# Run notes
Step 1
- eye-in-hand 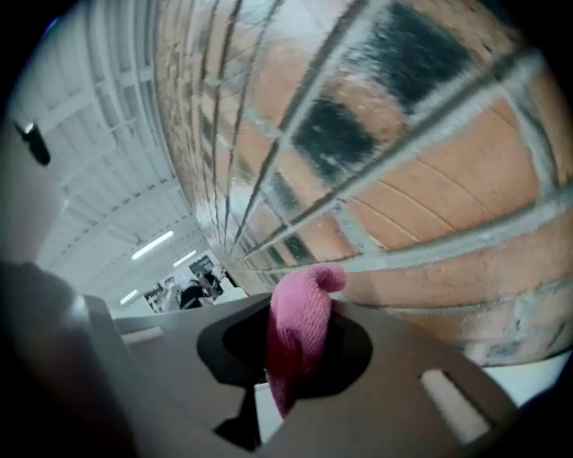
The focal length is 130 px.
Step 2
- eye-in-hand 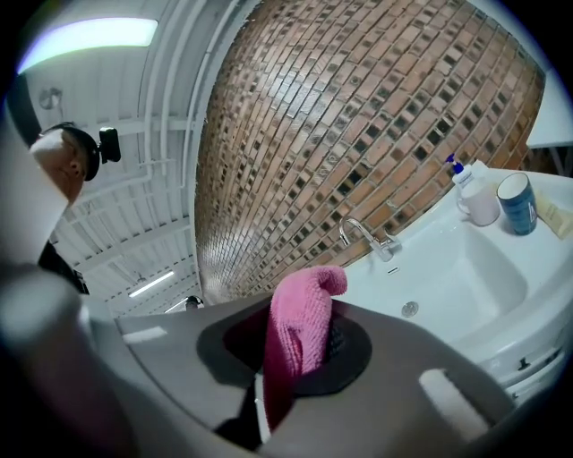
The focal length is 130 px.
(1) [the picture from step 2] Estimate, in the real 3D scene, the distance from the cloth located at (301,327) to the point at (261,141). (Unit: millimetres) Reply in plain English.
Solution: The distance separating the cloth located at (301,327) and the point at (261,141) is roughly 811 millimeters.
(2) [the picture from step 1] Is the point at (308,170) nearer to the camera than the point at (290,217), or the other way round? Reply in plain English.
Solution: Of the point at (290,217) and the point at (308,170), the lower depth value goes to the point at (308,170).
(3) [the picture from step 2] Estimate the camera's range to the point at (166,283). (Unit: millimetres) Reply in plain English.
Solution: The point at (166,283) sits 3009 millimeters from the camera.
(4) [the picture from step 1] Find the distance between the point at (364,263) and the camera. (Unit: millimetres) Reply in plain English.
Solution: In camera coordinates, the point at (364,263) has a depth of 102 millimeters.
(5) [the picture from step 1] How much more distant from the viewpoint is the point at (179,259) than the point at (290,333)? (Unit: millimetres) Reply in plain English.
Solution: From the camera, the point at (179,259) is more distant than the point at (290,333) by 4157 millimeters.
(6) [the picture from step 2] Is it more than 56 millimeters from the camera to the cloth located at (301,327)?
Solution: yep
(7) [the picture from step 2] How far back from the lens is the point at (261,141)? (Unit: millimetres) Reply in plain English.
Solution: Seen from the camera, the point at (261,141) lies at a depth of 666 millimeters.
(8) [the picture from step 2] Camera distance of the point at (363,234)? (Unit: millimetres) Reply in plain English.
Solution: The depth of the point at (363,234) is 550 millimeters.
